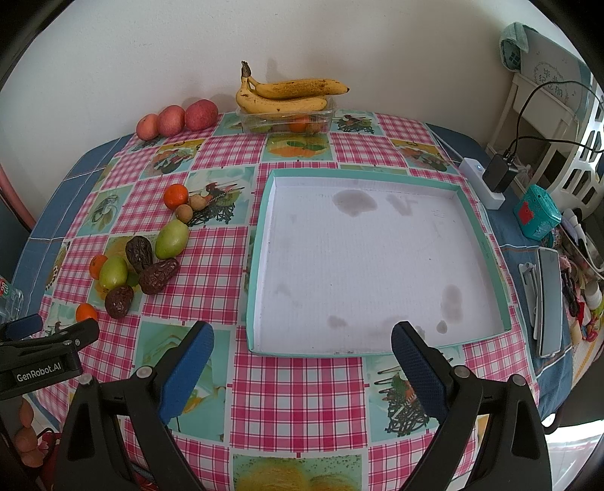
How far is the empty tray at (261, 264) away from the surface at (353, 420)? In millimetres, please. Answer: approx. 182 mm
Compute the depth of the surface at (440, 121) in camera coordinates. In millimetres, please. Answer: approx. 455 mm
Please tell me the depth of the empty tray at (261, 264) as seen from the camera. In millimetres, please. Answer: approx. 245 mm
